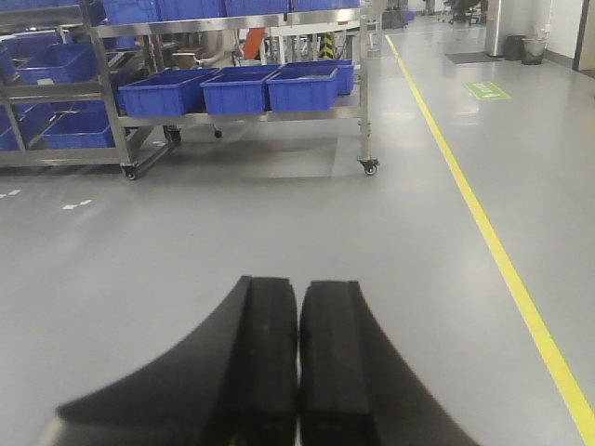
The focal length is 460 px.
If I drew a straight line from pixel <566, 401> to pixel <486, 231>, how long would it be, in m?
About 0.875 m.
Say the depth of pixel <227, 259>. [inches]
About 74.7 in.
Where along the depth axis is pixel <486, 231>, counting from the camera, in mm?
About 1944 mm.
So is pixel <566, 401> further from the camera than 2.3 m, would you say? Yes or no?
No.
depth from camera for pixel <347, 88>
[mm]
About 2712 mm.
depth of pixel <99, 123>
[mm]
About 3035 mm.
